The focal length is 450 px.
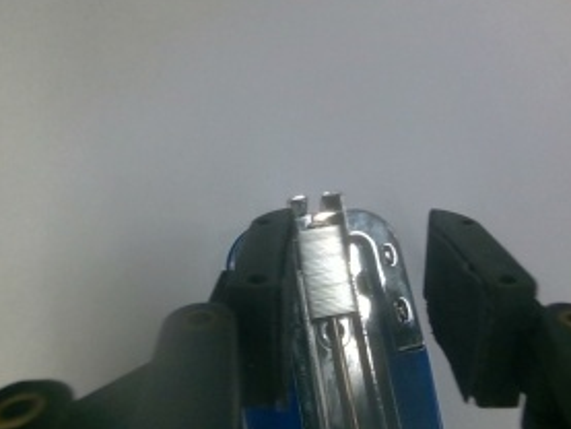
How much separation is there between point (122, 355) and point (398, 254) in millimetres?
92

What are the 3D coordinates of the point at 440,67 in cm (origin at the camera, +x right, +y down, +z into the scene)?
(6.5, -6.1, 18.2)

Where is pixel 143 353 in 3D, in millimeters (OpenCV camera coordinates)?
(-44, 44, 144)

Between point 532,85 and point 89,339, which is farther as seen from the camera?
point 532,85

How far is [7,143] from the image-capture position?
0.576 ft

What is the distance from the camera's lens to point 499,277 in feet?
0.232

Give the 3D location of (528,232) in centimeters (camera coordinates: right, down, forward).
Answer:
(8.7, 0.6, 15.4)

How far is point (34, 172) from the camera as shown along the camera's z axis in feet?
0.559

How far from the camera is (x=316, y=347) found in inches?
4.43

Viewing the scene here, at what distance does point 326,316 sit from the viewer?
0.371ft

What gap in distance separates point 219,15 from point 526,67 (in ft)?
0.435

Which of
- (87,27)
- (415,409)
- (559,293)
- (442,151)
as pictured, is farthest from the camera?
(87,27)

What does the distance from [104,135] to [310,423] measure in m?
0.128

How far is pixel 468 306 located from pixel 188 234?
0.106m

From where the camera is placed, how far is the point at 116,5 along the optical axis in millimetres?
200

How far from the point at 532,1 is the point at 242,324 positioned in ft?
0.672

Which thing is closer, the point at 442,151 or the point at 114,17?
the point at 442,151

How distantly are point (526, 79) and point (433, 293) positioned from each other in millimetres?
133

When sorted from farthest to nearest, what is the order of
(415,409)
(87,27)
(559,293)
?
(87,27)
(559,293)
(415,409)

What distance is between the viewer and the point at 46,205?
0.165m

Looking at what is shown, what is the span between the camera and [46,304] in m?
0.151

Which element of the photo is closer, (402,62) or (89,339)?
(89,339)

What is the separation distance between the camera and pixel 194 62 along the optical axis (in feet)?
0.613
